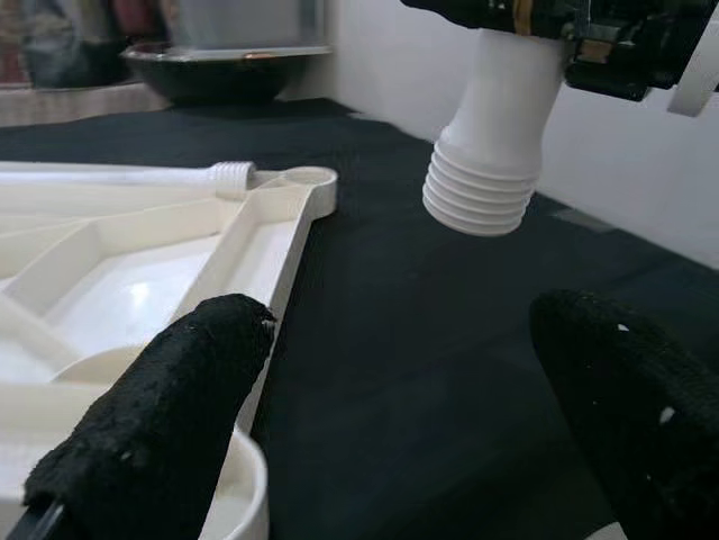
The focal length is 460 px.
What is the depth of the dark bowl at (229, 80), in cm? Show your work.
True span: about 30.0 cm
Edges: (134, 70), (284, 86)
Span in pixels = sqrt((284 - 134)^2 + (86 - 70)^2) = 151 px
Depth = focal length * true span / span in pixels = 460 * 30.0 / 151 = 91.4 cm
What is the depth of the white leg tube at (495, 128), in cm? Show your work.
True span: about 8.2 cm
Edges: (468, 233), (519, 37)
Span in pixels = sqrt((519 - 468)^2 + (233 - 37)^2) = 203 px
Depth = focal length * true span / span in pixels = 460 * 8.2 / 203 = 18.6 cm
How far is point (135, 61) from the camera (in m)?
0.890
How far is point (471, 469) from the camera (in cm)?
23.3
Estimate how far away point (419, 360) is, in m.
0.294
